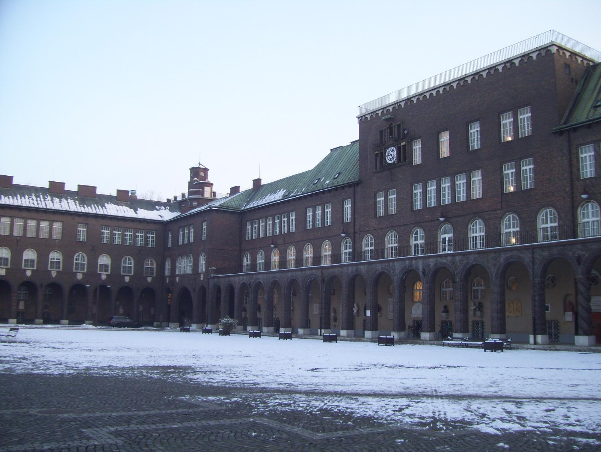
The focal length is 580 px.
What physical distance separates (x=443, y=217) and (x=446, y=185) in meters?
2.18

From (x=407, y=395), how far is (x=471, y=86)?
28.3m

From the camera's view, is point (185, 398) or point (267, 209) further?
point (267, 209)

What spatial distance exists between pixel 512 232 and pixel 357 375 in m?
20.2

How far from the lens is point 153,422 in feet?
32.0

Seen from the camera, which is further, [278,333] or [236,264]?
[236,264]

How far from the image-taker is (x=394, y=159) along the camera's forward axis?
41.7m

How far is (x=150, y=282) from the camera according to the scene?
68250mm

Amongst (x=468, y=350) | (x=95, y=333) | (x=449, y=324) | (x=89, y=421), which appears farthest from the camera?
(x=95, y=333)

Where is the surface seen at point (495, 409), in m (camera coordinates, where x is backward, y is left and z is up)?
(-11.21, -3.76, -3.55)

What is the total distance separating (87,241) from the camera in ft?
211

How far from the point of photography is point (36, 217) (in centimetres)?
6119

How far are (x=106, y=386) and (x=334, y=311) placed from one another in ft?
119

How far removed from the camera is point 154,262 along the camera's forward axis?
226ft

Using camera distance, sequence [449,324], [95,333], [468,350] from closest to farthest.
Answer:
[468,350]
[449,324]
[95,333]

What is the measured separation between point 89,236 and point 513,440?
61945mm

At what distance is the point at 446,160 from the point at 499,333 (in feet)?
40.1

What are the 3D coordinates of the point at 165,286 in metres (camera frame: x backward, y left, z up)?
(-68.62, 16.02, -7.13)

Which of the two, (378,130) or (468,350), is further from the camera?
(378,130)

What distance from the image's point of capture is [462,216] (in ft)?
120

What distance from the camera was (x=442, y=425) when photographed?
9.72m

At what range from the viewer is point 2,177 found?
6125 cm

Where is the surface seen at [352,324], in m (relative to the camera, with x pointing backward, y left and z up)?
(-41.84, -3.75, -7.09)
